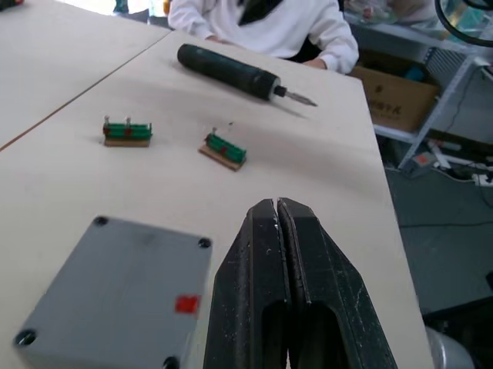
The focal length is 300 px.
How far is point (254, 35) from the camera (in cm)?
94.8
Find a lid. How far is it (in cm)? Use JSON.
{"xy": [119, 280], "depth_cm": 15.1}
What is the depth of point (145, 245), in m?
0.169
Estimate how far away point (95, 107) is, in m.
0.352
